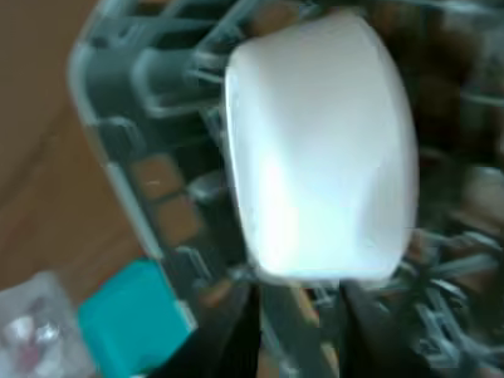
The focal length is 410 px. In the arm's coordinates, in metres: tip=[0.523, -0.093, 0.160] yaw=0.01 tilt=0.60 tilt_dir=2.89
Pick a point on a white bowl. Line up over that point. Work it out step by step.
White bowl: at (323, 146)
Going straight down, the gripper lands at: (400, 200)
Gap right in the picture ≈ -0.028 m
Gap up in the picture ≈ 0.019 m
Picture right, in the arm's axes = (cos(yaw), sin(yaw)) = (cos(0.01), sin(0.01)) = (1.000, 0.010)
Picture up, in the arm's axes = (-sin(yaw), cos(yaw)) = (-0.010, 1.000)
Move = gap right × picture right + gap up × picture up = -0.028 × (1.000, 0.010) + 0.019 × (-0.010, 1.000) = (-0.028, 0.019) m
New position = tip + move = (0.523, -0.093) + (-0.028, 0.019) = (0.495, -0.074) m
Length of the move = √((-0.028)² + 0.019²) = 0.034 m
Already lined up (within 0.02 m)? 0.034 ≥ 0.02, so no
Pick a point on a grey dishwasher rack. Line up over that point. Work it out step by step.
Grey dishwasher rack: at (136, 88)
Going straight down, the gripper lands at: (400, 200)
Gap right in the picture ≈ -0.206 m
Gap up in the picture ≈ 0.022 m
Picture right, in the arm's axes = (cos(yaw), sin(yaw)) = (cos(0.01), sin(0.01)) = (1.000, 0.010)
Picture up, in the arm's axes = (-sin(yaw), cos(yaw)) = (-0.010, 1.000)
Move = gap right × picture right + gap up × picture up = -0.206 × (1.000, 0.010) + 0.022 × (-0.010, 1.000) = (-0.206, 0.020) m
New position = tip + move = (0.523, -0.093) + (-0.206, 0.020) = (0.317, -0.073) m
Length of the move = √((-0.206)² + 0.020²) = 0.207 m
Already lined up (within 0.02 m)? 0.207 ≥ 0.02, so no
